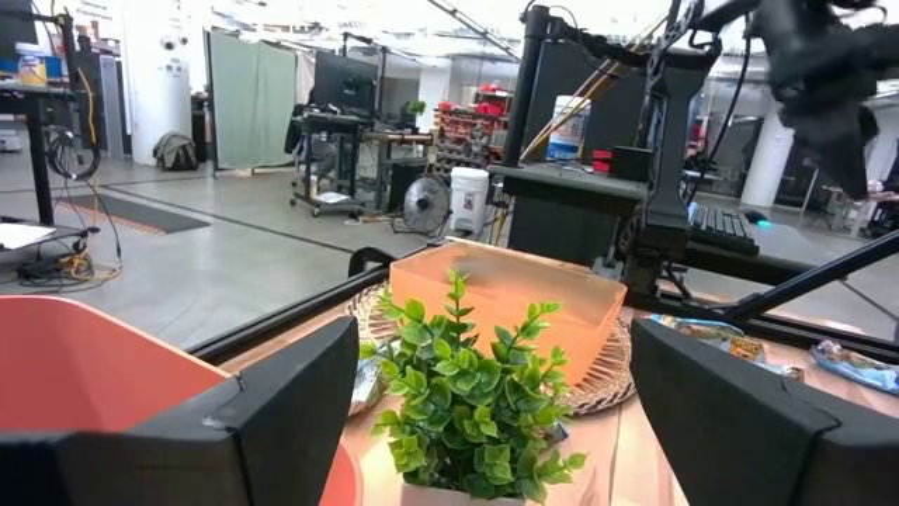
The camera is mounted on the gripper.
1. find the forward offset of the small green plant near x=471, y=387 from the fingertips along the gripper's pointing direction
~8.5 cm.
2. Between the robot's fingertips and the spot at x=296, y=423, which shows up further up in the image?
The robot's fingertips.
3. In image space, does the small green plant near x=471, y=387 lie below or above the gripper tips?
Below.
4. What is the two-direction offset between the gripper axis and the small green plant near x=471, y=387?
Left by 0.2 cm and down by 7.6 cm.
